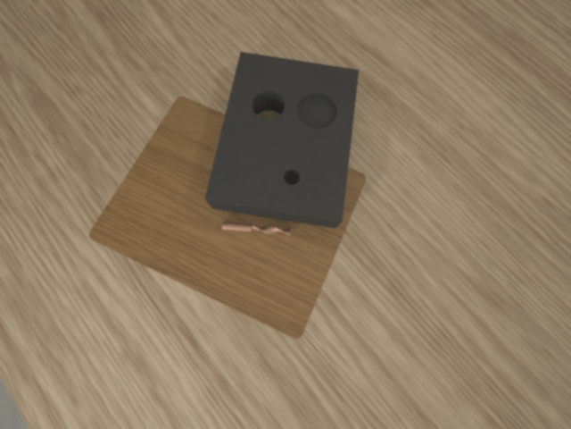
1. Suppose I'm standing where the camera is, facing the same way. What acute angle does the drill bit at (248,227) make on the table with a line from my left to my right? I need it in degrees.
5 deg.
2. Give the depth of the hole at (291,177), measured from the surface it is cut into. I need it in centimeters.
2.0 cm.
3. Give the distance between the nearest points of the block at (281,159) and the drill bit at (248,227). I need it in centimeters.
0.9 cm.
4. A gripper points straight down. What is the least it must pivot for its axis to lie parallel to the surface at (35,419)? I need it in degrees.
90 deg.
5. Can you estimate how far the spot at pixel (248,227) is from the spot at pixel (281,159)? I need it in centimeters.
9.3 cm.
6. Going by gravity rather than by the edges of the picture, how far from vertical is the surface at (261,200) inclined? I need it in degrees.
90 deg.
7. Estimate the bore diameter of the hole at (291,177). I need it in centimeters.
2.0 cm.
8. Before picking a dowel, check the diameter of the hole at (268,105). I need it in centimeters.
4.2 cm.
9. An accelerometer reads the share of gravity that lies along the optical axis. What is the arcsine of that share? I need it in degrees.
75 deg.
